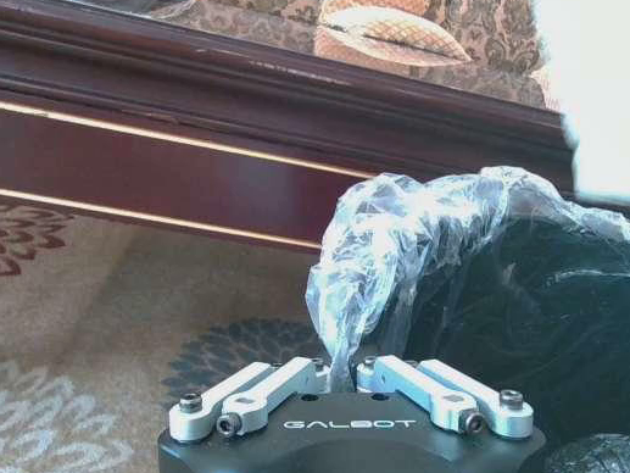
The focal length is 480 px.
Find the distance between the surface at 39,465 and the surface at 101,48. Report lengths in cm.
47.6 centimeters
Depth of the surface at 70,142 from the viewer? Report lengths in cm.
46.2 centimeters
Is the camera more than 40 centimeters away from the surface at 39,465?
yes
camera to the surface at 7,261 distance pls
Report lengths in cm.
87.0 centimeters
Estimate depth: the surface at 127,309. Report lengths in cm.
83.4 centimeters
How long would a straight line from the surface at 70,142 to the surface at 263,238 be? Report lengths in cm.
21.4 centimeters
